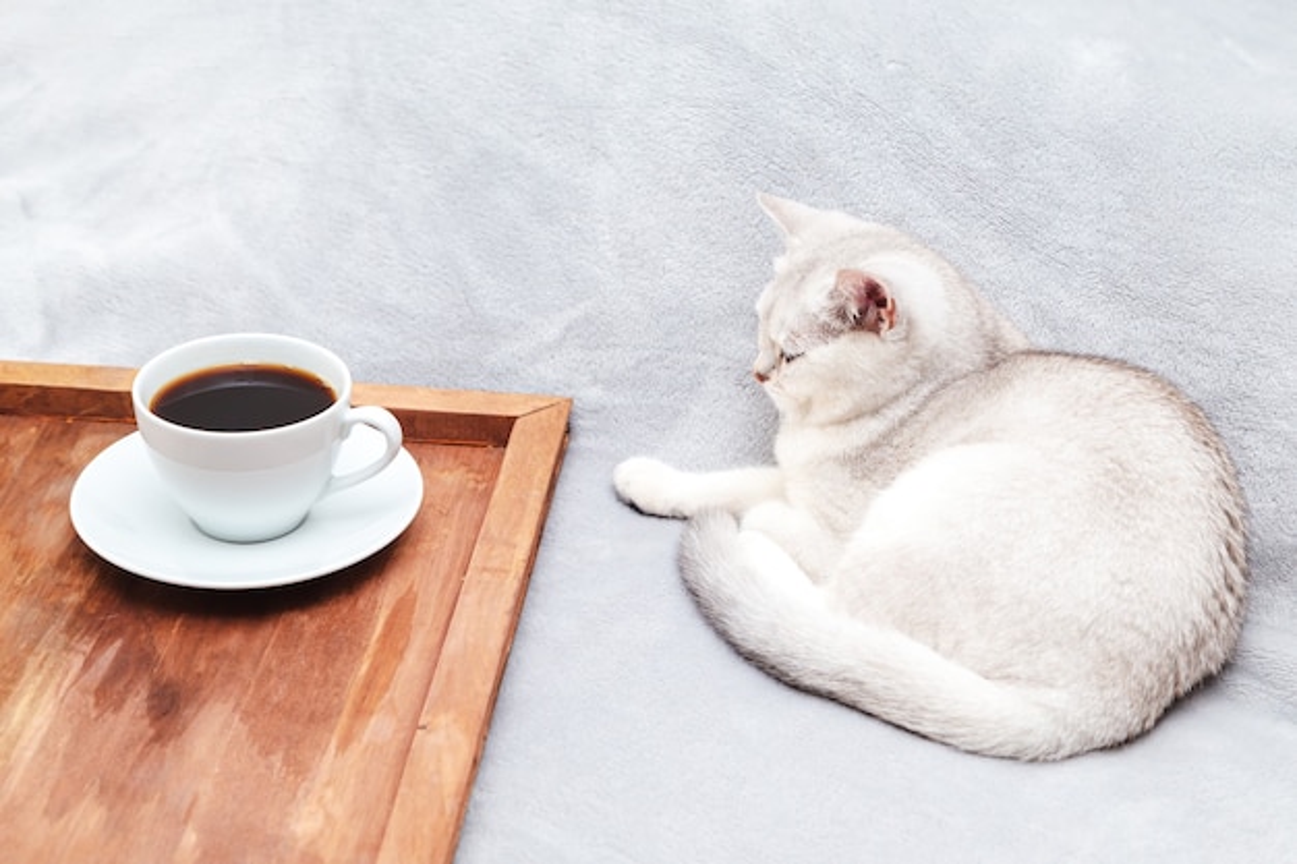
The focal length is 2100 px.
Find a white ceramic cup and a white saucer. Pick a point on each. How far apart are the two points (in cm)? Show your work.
White ceramic cup: pixel (260, 456), depth ~ 86.2 cm
White saucer: pixel (199, 560), depth ~ 88.8 cm
Offset across the image ~ 5.3 cm
Depth offset = 88.8 - 86.2 = 2.6 cm
Straight-line distance = sqrt(offset across the image**2 + depth offset**2) = sqrt(5.3**2 + 2.6**2) = 5.9 cm
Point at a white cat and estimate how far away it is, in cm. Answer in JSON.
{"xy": [956, 514], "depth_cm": 93.9}
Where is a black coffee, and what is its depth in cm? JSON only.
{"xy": [243, 398], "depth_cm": 90.6}
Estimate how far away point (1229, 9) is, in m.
1.145
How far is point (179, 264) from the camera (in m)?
1.144
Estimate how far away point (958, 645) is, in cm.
91.6
